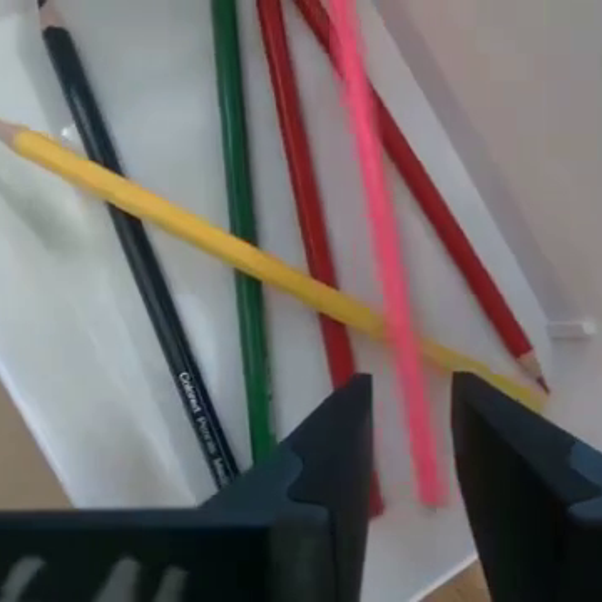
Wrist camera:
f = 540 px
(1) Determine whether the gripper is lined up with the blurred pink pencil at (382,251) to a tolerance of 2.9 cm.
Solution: Yes.
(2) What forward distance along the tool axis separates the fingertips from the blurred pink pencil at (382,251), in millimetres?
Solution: 67
